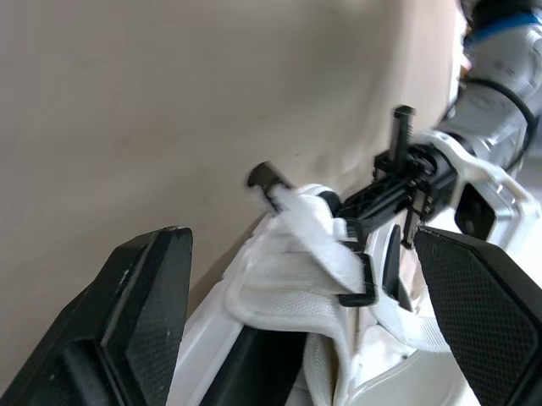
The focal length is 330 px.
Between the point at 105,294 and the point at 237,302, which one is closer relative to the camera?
the point at 105,294

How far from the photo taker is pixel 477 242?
0.081m

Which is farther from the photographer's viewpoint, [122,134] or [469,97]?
[469,97]

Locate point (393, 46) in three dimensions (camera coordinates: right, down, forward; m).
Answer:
(0.123, -0.163, 0.334)

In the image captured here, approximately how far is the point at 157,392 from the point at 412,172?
0.205 m

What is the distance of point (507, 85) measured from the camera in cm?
24.5

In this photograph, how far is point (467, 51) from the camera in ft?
0.915

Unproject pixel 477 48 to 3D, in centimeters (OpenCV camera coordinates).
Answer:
(16.7, -12.8, 26.7)

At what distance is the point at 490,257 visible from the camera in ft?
0.241

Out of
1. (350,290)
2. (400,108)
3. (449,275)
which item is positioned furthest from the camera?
(400,108)

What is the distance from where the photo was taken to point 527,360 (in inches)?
2.43

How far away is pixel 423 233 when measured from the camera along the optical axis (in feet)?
0.334

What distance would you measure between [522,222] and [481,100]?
0.393 feet

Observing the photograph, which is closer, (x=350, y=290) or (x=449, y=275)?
(x=449, y=275)

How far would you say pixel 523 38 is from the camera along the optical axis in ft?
0.795

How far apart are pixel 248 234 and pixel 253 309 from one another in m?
0.057

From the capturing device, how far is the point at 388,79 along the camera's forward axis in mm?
338

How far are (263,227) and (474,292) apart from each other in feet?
0.388

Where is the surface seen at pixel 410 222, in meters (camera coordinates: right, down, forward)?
(0.103, 0.013, 0.248)

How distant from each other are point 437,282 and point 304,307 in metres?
0.047

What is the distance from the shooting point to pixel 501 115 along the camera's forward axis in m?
0.247

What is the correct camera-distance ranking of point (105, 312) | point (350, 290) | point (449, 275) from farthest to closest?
point (350, 290)
point (449, 275)
point (105, 312)

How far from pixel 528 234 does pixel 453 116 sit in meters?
0.119
